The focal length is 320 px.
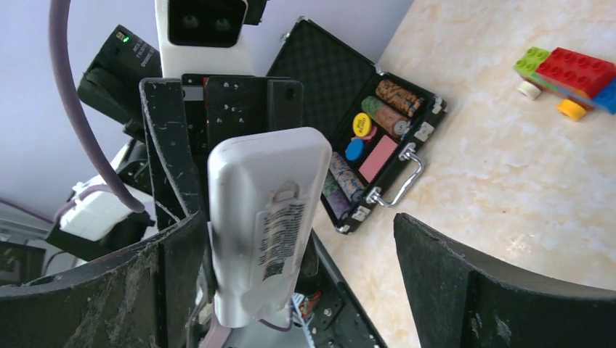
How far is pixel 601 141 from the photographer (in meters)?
0.333

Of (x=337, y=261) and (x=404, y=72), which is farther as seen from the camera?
(x=404, y=72)

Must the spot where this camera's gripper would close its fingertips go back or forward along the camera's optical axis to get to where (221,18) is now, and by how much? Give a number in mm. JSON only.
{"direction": "forward", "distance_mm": 35}

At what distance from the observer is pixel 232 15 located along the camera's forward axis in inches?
7.22

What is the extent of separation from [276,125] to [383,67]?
61.8 cm

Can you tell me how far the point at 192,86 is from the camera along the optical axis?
19.5 cm

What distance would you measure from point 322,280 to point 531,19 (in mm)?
555

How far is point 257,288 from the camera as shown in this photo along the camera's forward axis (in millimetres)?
158

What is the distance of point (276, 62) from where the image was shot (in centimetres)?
69.5

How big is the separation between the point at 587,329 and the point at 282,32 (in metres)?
0.773

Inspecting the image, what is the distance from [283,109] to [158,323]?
0.138 m

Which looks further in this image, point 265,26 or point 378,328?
point 265,26

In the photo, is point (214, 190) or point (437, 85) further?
point (437, 85)

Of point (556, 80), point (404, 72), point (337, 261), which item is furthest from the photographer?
point (404, 72)

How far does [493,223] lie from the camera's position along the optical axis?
39.6 cm

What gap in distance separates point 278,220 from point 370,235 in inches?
18.41

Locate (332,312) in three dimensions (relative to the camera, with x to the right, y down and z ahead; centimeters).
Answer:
(4.4, 24.7, 56.5)

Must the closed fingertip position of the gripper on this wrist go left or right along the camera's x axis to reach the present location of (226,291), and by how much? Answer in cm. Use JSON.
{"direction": "left", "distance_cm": 3.7}

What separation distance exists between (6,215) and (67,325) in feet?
2.887

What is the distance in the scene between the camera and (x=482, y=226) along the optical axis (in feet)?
1.334

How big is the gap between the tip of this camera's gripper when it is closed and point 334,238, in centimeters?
52.1

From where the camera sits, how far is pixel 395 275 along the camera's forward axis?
49.1 cm

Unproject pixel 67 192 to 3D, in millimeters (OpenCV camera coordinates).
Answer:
(-555, 38, 717)

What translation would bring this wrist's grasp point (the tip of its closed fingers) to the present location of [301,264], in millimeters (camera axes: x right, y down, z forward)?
(1, 28, 23)

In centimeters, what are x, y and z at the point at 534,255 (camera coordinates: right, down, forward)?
(25.1, 8.9, 34.5)

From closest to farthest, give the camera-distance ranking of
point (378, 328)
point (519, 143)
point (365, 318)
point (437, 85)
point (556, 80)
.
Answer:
1. point (556, 80)
2. point (519, 143)
3. point (378, 328)
4. point (365, 318)
5. point (437, 85)

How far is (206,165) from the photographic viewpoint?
0.211 m
